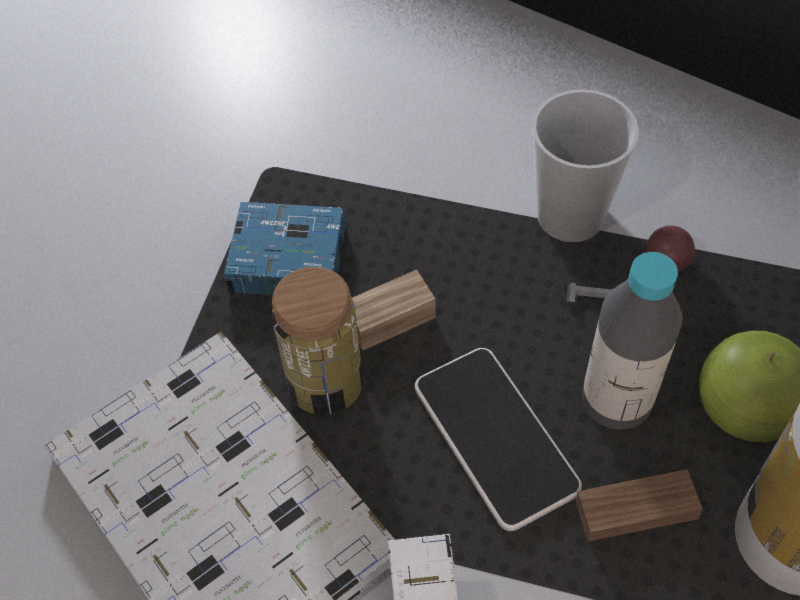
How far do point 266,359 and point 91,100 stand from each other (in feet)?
1.141

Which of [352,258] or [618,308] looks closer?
[618,308]

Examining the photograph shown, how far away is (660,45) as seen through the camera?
1120 millimetres

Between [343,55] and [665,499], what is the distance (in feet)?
1.773

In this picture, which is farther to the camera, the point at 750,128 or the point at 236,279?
the point at 750,128

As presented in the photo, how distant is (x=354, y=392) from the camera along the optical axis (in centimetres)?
85.3

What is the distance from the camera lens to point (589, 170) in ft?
2.794

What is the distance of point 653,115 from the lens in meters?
1.029

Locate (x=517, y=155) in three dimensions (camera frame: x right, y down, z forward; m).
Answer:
(0.108, -0.132, 1.006)

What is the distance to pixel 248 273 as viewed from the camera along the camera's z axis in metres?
0.907

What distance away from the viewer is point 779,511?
71.2 cm

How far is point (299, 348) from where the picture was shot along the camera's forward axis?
776 mm

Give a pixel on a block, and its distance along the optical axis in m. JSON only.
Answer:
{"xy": [638, 505], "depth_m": 0.796}

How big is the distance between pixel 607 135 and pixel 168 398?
417mm

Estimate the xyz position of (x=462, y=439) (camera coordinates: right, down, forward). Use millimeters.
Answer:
(48, 107, 840)

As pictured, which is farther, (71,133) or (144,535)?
(71,133)

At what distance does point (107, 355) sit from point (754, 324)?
20.87 inches

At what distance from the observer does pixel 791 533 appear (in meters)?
0.713

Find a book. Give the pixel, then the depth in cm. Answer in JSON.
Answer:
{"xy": [220, 489], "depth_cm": 80.7}
